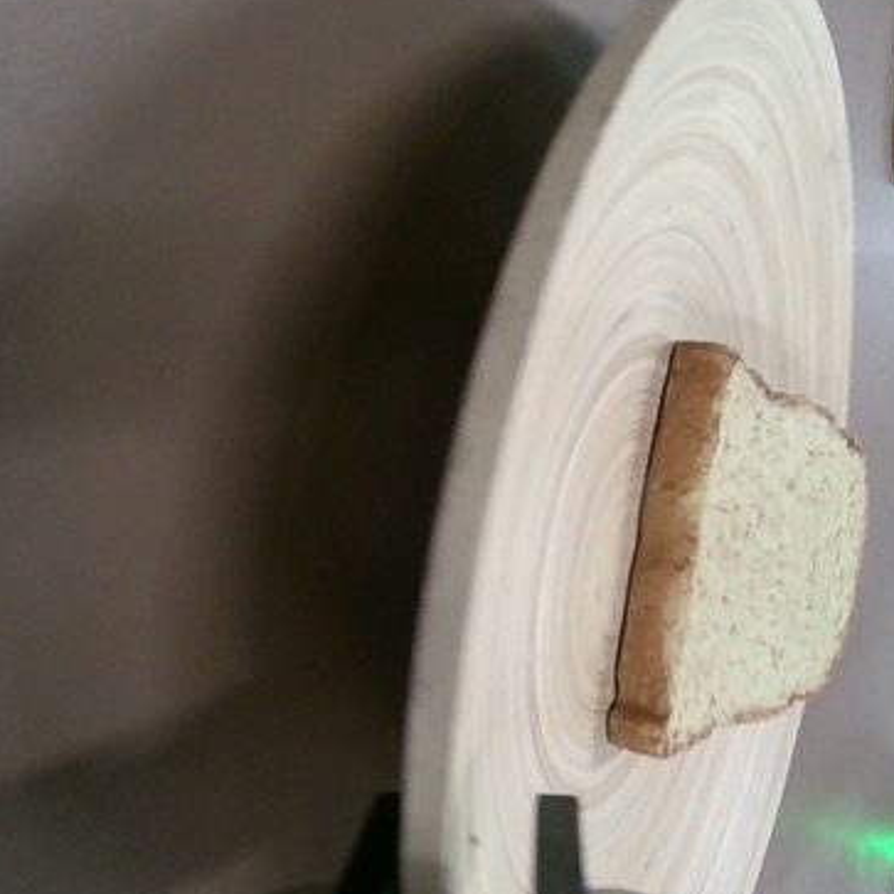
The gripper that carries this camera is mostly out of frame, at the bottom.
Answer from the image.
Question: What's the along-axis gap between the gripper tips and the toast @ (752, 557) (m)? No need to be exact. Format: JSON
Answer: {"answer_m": 0.13}

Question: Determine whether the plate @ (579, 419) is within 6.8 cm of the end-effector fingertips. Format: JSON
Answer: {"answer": false}

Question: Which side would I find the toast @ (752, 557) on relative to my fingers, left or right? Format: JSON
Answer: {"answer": "right"}

